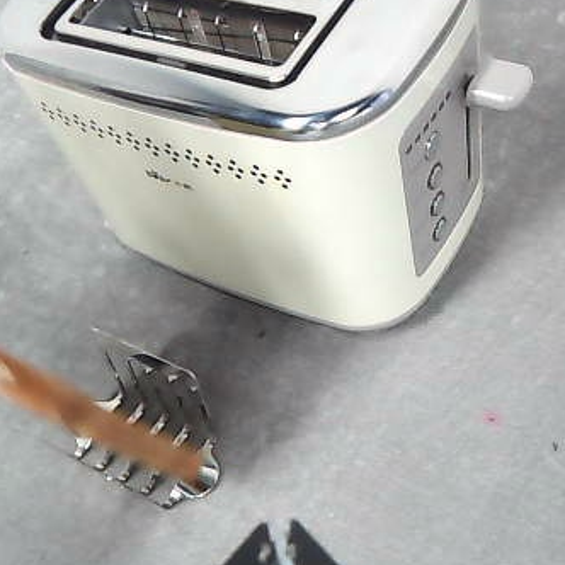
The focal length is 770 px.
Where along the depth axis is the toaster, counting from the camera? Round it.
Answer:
0.35 metres
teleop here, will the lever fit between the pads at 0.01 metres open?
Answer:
no
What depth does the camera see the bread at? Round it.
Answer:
0.35 metres
